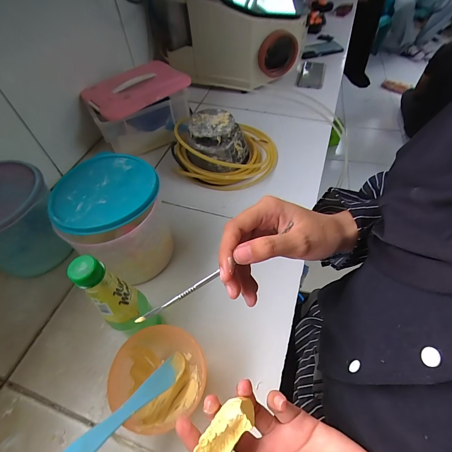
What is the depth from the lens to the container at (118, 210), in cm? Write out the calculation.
Edges: (132, 155), (132, 285)
Real size parallel to the image plane: about 22.6 cm
Apparent size = 285 - 155 = 130 px
Focal length: about 270 px
Depth = focal length * real size / apparent size = 270 * 22.6 / 130 = 46.9 cm
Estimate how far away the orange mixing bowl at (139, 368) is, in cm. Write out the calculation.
Edges: (156, 325), (156, 435)
Real size parallel to the image plane: about 15.3 cm
Apparent size = 435 - 325 = 110 px
Depth = focal length * real size / apparent size = 270 * 15.3 / 110 = 37.6 cm
